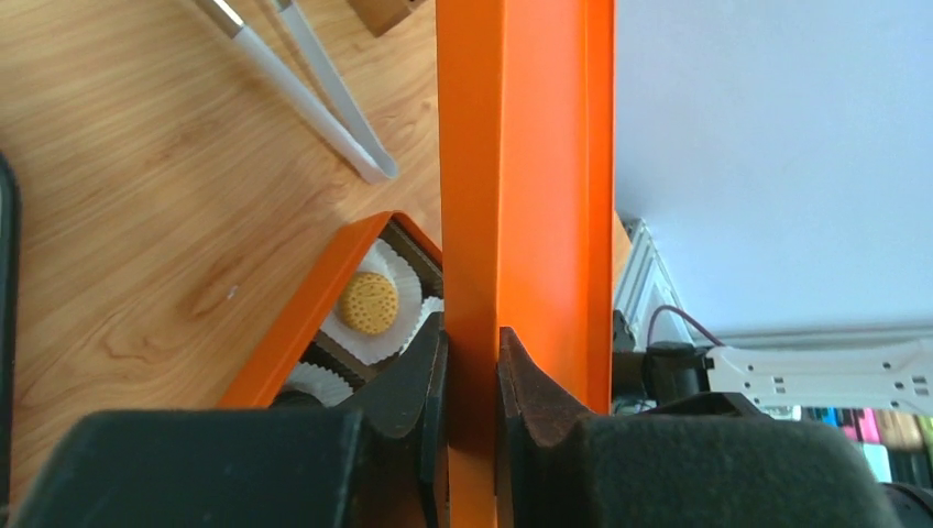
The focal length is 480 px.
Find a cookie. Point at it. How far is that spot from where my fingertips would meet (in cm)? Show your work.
Where the fingertips would meet: pixel (472, 328), depth ≈ 14.9 cm
Cookie: pixel (368, 307), depth ≈ 36.0 cm
Ahead = object depth − fingertip depth = 36.0 − 14.9 = 21.1 cm
Right of the fingertips ≈ -8.0 cm
Down from the fingertips ≈ 1.1 cm
Distance = √(ahead² + right² + down²) = √(21.1² + (-8.0)² + 1.1²) = 22.6 cm
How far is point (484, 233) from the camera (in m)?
0.106
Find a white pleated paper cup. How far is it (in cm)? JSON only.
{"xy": [371, 349], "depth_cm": 35.9}
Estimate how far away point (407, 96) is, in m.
0.444
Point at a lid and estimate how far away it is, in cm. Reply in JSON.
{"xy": [8, 180], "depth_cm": 21.8}
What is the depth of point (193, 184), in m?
0.293
